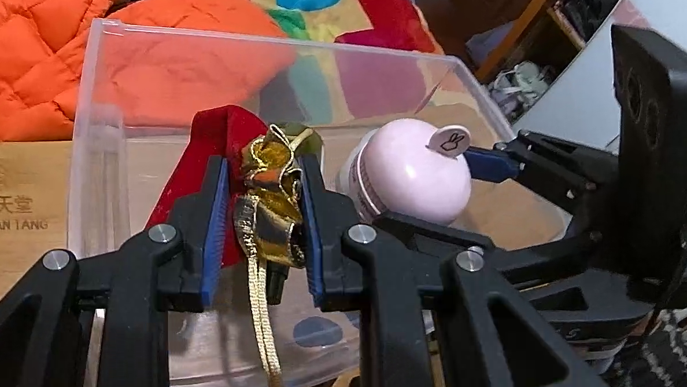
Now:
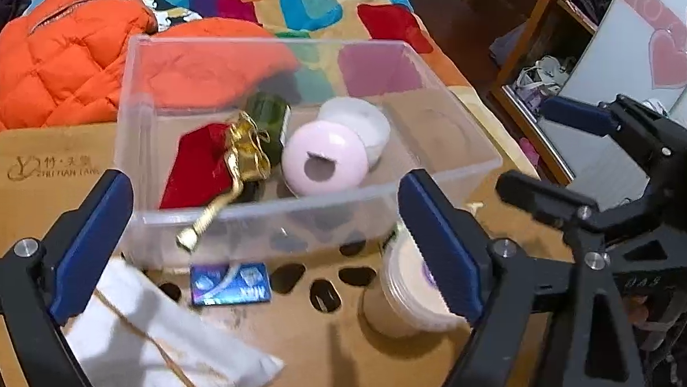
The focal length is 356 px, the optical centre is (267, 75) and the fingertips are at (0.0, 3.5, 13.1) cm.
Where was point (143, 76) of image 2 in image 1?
[107, 72]
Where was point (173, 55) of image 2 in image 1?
[148, 42]
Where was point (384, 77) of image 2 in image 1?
[416, 90]
